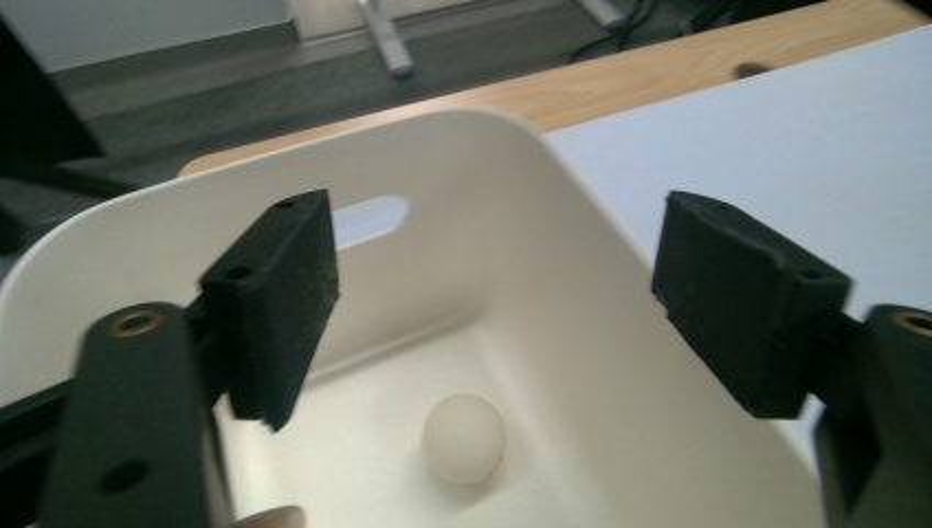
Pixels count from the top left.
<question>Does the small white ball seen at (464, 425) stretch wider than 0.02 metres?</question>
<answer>Yes</answer>
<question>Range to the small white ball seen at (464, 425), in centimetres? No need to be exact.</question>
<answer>24</answer>
